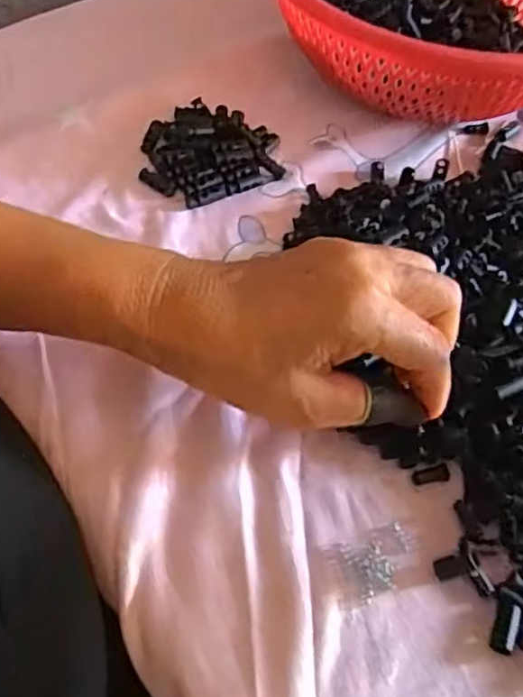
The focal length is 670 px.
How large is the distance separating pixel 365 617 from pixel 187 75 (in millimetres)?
353

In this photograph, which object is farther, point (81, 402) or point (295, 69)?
point (295, 69)

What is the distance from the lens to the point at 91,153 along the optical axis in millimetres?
417

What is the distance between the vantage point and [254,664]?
0.28 meters

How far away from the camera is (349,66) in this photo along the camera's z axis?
0.41 meters

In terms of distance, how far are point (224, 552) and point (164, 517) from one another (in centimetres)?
3.0

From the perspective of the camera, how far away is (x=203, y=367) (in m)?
0.27

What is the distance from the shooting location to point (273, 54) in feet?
1.56

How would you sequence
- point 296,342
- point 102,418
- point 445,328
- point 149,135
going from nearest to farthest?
point 296,342, point 445,328, point 102,418, point 149,135

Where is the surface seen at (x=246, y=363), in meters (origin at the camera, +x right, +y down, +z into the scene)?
(-0.006, 0.005, 0.267)

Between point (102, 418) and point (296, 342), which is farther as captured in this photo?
point (102, 418)

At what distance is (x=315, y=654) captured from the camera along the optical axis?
11.42 inches

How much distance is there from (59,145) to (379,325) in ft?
0.86

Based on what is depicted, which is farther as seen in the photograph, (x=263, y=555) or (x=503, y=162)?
(x=503, y=162)

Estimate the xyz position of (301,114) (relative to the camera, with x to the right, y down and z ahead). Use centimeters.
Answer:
(2.8, -16.5, 45.7)

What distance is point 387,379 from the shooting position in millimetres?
306

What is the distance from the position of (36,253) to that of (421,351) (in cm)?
16.6

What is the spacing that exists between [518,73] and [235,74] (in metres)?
0.19

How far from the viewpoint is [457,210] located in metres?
0.40

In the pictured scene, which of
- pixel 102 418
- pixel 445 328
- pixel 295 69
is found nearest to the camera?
pixel 445 328

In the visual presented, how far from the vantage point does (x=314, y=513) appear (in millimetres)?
318

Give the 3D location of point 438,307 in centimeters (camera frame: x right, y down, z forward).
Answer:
(7.7, -1.9, 29.3)

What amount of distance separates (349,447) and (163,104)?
260 mm
